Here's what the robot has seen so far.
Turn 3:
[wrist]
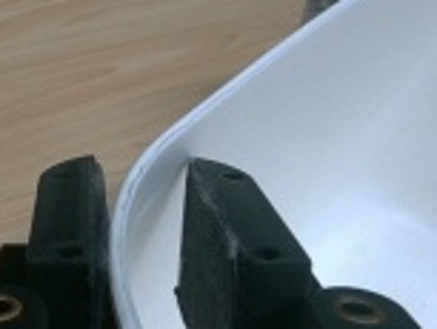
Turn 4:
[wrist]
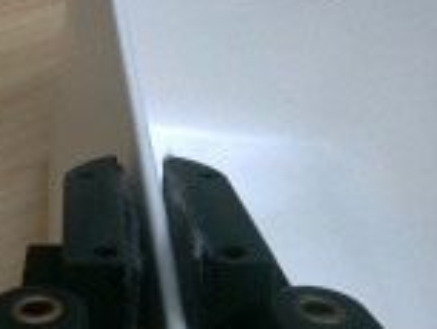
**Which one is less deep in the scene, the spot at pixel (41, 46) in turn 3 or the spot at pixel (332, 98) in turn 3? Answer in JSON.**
{"answer": "spot at pixel (332, 98) in turn 3"}

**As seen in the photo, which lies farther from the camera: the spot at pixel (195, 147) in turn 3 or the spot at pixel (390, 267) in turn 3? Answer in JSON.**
{"answer": "spot at pixel (390, 267) in turn 3"}

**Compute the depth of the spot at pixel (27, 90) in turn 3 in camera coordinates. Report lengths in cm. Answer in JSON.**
{"answer_cm": 31.9}

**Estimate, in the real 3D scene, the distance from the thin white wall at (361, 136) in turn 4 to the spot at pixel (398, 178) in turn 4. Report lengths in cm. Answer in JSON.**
{"answer_cm": 2.8}

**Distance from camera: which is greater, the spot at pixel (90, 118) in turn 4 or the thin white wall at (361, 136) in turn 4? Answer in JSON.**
{"answer": "thin white wall at (361, 136) in turn 4"}

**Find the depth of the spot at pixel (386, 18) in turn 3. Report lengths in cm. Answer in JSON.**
{"answer_cm": 21.7}

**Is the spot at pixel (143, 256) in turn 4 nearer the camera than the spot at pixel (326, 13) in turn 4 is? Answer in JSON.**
{"answer": true}

